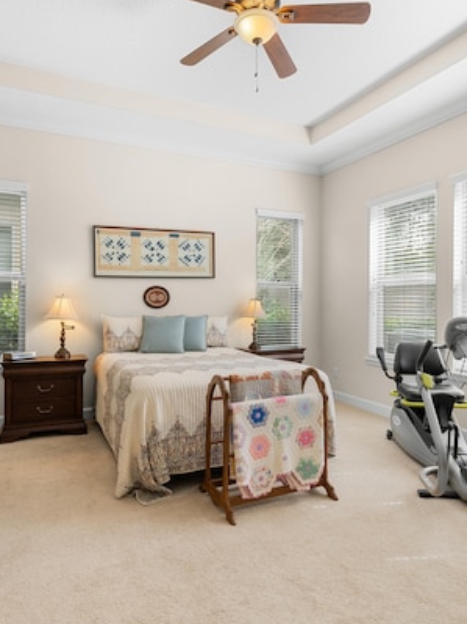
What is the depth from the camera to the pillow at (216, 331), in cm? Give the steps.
Opposite edges: (217, 316), (217, 347)
Real size across the line of sight ≈ 35.7 cm
Apparent size = 347 − 316 = 31 px
Focal length ≈ 430 px
Distance from the camera = focal length × real size / apparent size = 430 × 35.7 / 31 = 495.2 cm
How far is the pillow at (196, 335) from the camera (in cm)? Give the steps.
Opposite edges: (195, 315), (195, 351)
Real size across the line of sight ≈ 38.8 cm
Apparent size = 351 − 315 = 36 px
Distance from the camera = focal length × real size / apparent size = 430 × 38.8 / 36 = 463.4 cm
